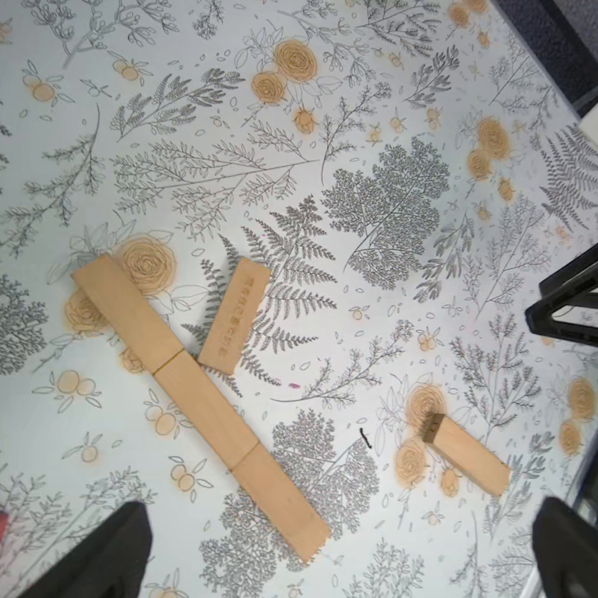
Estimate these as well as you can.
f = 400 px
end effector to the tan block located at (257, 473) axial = 11.5 centimetres
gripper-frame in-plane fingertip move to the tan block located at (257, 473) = 5.0 centimetres to the left, 12.2 centimetres down
